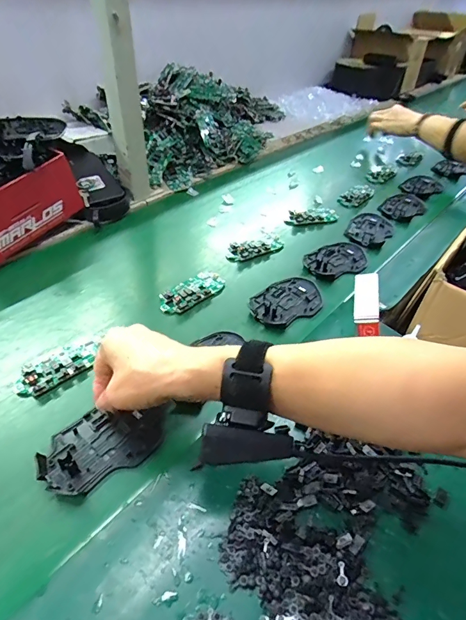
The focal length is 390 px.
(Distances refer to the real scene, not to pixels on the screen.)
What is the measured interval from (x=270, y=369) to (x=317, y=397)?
38mm

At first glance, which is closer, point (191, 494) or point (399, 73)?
point (191, 494)

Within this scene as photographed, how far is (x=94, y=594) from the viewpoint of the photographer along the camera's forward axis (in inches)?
10.53

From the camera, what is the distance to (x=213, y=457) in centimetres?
28.6

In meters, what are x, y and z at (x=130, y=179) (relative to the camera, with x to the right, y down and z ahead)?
(-0.178, -0.226, 0.669)

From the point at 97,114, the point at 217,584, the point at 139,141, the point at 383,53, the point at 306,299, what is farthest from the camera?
the point at 383,53

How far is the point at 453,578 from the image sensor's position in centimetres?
29.0

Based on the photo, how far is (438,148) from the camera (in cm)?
91.7

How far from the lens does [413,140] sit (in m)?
0.941

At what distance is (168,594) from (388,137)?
1.073 metres

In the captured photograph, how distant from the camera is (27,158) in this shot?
50.7cm

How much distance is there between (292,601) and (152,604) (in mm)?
98

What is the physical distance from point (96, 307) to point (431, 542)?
16.73 inches

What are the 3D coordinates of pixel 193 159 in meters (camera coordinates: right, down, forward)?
(-0.084, -0.320, 0.818)

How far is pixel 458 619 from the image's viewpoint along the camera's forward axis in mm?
273

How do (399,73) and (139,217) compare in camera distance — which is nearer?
(139,217)

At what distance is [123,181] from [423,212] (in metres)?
0.575

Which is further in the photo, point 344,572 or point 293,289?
point 293,289

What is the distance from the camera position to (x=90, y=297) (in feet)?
1.666

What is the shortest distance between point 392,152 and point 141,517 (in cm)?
106.6

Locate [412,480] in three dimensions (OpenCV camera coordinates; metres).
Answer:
(0.157, 0.150, 0.336)

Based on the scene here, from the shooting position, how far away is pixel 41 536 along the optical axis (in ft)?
1.071

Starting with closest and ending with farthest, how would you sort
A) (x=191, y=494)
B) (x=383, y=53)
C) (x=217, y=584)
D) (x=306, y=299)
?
(x=217, y=584) → (x=191, y=494) → (x=306, y=299) → (x=383, y=53)
